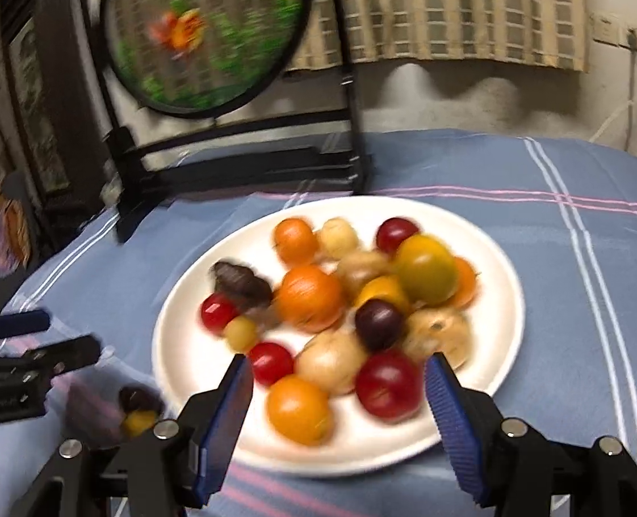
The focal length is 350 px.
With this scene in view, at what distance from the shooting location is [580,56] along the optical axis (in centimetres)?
53.4

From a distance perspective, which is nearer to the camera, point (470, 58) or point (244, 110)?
point (470, 58)

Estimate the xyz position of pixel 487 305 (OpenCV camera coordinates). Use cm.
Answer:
(11.3, 3.1, 21.3)

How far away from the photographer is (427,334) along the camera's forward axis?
184mm

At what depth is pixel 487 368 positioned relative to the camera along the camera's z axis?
169mm

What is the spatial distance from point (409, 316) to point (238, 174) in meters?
0.313

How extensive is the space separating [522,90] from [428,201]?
727mm

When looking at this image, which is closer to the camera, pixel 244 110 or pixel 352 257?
pixel 352 257

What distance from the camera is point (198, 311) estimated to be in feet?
0.816

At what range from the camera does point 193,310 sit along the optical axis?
26.7 cm

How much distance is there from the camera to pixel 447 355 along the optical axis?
175 millimetres

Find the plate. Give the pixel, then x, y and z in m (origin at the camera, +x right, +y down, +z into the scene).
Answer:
(505, 299), at (0.120, 0.026, 0.201)

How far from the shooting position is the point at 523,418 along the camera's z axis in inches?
6.12

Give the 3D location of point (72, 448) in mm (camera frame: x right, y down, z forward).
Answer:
(-62, 46, 60)

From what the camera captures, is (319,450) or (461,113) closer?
(319,450)

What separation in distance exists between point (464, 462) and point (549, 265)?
0.226m

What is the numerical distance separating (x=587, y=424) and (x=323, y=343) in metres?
0.164

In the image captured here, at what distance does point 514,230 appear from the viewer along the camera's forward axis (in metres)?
0.276

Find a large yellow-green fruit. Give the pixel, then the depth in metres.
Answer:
[424, 267], 0.189 metres
